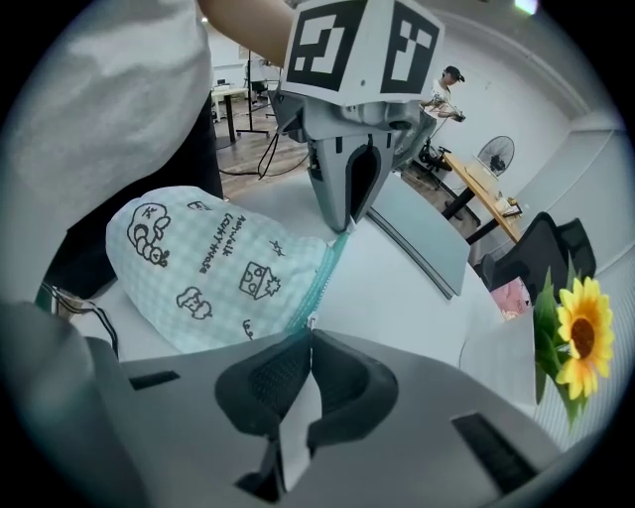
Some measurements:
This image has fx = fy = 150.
Using depth, how far is the pouch at x=203, y=263 from the zip at x=324, y=267? Answer in a sentence.

Taking depth into account, the pouch at x=203, y=263 and the zip at x=324, y=267 are 9.3 cm apart.

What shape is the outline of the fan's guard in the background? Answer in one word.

Round

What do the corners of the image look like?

The corners are dark because of the round fisheye view.

How far away does the zip at x=324, y=267 sit from the point where this was shot? Answer in a sentence.

Along the camera's viewing axis, the zip at x=324, y=267 is 13.0 cm out.

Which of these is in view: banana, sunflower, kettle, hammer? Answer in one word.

Sunflower

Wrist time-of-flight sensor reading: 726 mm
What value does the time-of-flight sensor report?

726 mm

